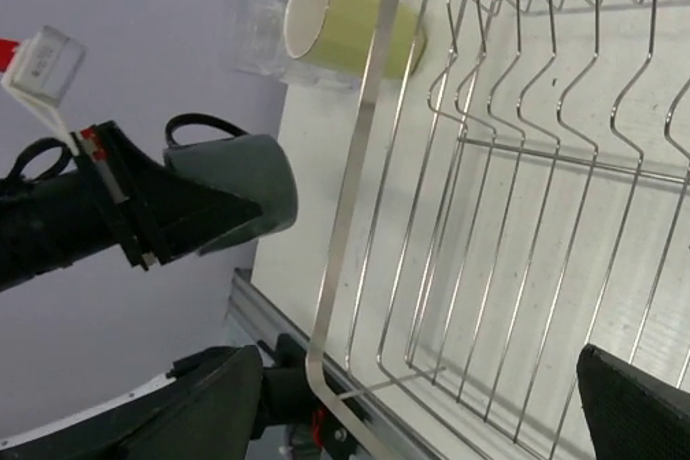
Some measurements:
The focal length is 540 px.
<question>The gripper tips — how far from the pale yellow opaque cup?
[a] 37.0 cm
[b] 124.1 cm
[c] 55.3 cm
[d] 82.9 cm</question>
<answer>a</answer>
